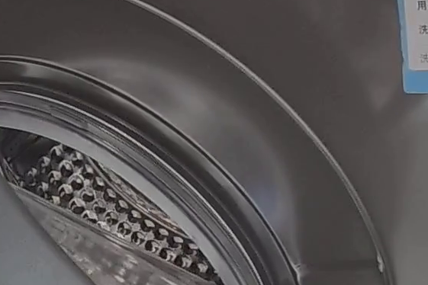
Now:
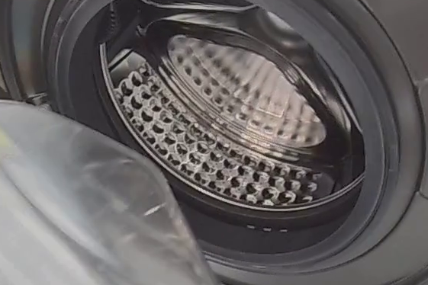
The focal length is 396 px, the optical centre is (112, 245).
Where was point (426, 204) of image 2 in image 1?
out of view
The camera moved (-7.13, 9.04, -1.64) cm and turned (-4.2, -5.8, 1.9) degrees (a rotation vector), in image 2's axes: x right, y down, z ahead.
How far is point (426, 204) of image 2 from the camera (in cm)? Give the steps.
Same point in image 1: out of view, so can't triangulate
Depth by eye ≈ 23.7 cm
